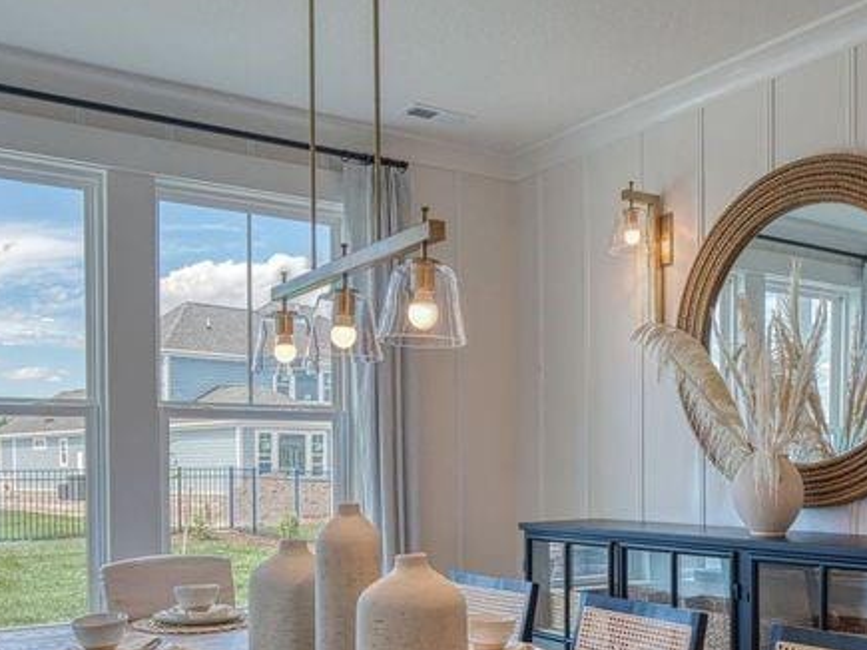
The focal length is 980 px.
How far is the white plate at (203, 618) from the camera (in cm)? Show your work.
Opposite edges: (150, 618), (245, 614)
Real size ~ 26.9 cm
Size in pixels = sqrt((245 - 150)**2 + (618 - 614)**2) = 95 px
Depth = focal length * real size / size in pixels = 980 * 26.9 / 95 = 277.5 cm
